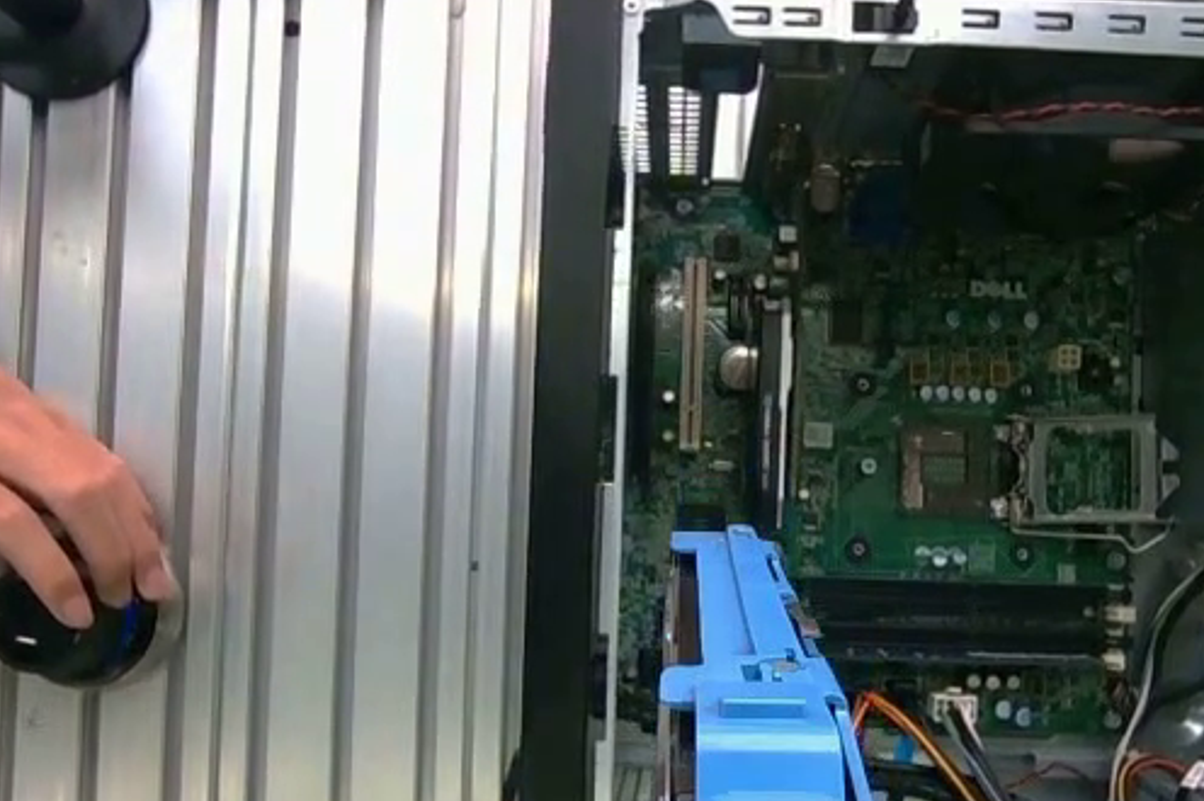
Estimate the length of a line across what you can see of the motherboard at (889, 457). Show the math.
Physical size ~ 20.4 cm
Edges: (878, 687), (900, 236)
Apparent size = sqrt((900 - 878)**2 + (687 - 236)**2) = 452 px
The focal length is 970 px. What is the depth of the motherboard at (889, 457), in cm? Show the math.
Distance = focal length * physical size / apparent size = 970 * 20.4 / 452 = 43.8 cm
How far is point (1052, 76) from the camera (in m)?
0.30
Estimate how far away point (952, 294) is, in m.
0.44
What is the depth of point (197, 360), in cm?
45.7
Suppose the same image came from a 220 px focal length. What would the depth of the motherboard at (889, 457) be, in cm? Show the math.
Distance = focal length * physical size / apparent size = 220 * 20.4 / 452 = 9.9 cm
